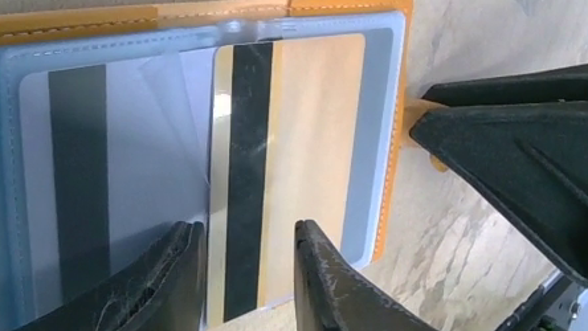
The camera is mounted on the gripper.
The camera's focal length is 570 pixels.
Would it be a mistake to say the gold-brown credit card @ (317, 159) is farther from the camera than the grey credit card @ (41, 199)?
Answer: No.
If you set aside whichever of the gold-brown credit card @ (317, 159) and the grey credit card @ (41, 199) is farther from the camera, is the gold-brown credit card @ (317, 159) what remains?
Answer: No.
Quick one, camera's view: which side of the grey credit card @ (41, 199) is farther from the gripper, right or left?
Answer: Left.
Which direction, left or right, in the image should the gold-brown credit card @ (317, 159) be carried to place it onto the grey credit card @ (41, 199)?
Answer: Left.
